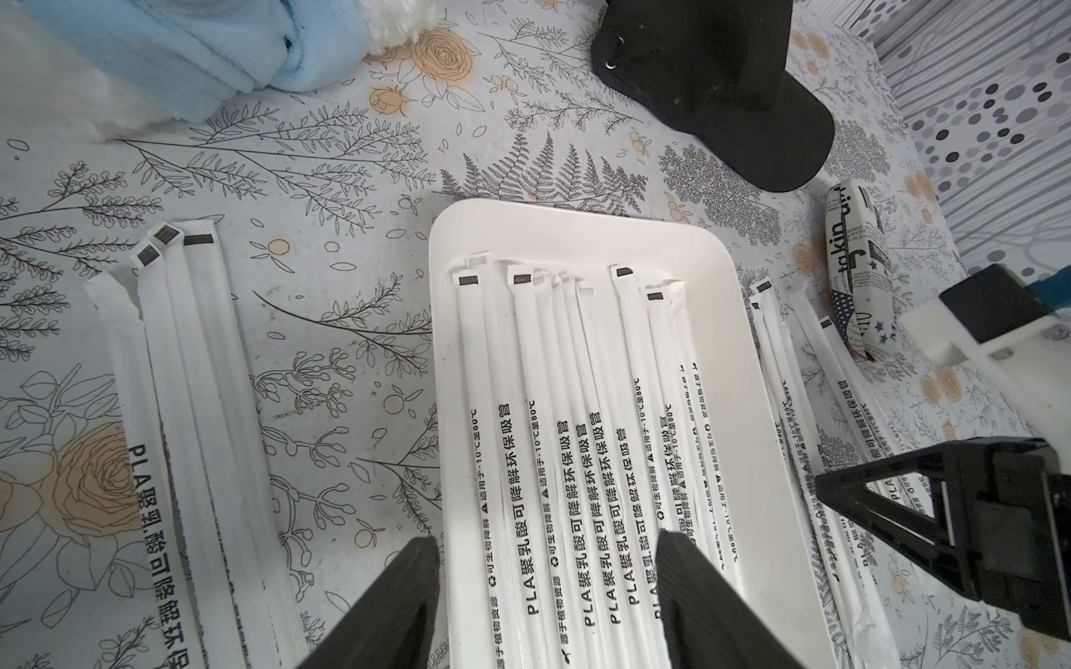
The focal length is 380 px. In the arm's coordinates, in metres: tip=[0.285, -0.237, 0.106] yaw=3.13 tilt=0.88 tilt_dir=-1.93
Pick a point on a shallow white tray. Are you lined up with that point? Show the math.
Shallow white tray: at (548, 238)
Spot straight below the gripper: (468, 518)
Gap right in the image ≈ 0.033 m
Gap up in the image ≈ 0.137 m
Image right, in the arm's axes = (cos(yaw), sin(yaw)) = (cos(3.13), sin(3.13)) = (-1.000, 0.012)
Image up, in the arm's axes = (-sin(yaw), cos(yaw)) = (-0.012, -1.000)
Move = gap right · image right + gap up · image up = 0.033 · (-1.000, 0.012) + 0.137 · (-0.012, -1.000) = (-0.035, -0.137) m
Target = tip + move = (0.285, -0.237) + (-0.035, -0.137) = (0.250, -0.374) m
Length of the move = √((-0.035)² + (-0.137)²) = 0.141 m
Lined up (within 0.02 m)? 0.141 ≥ 0.02, so no
